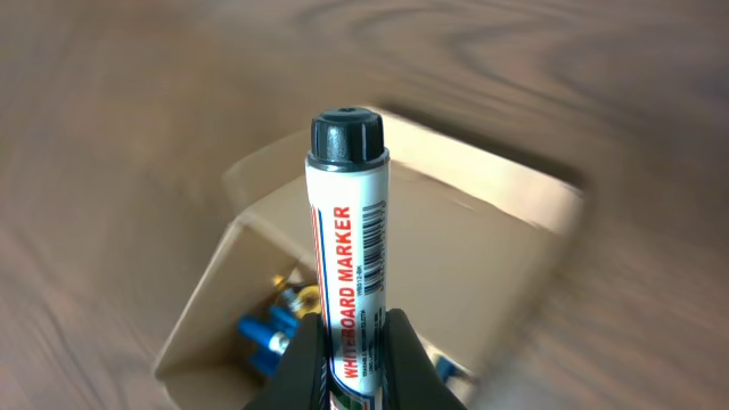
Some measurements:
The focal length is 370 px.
The depth of the spot at pixel column 57, row 50 is 27 inches.
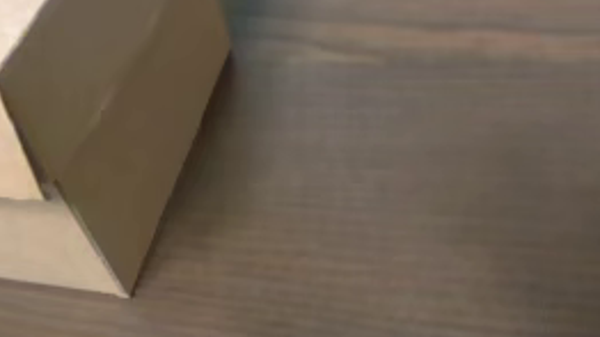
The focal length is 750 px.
The depth of the spot at pixel column 191, row 299 is 10 inches.
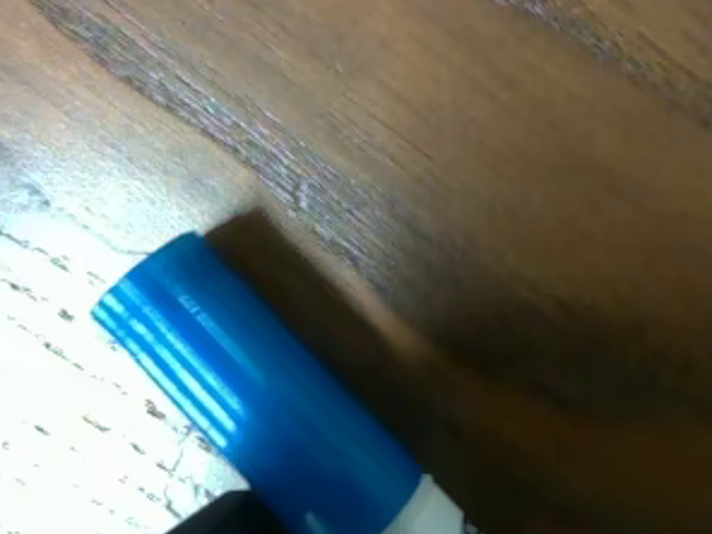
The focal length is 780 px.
The depth of the spot at pixel column 655, row 347 is 4 inches.
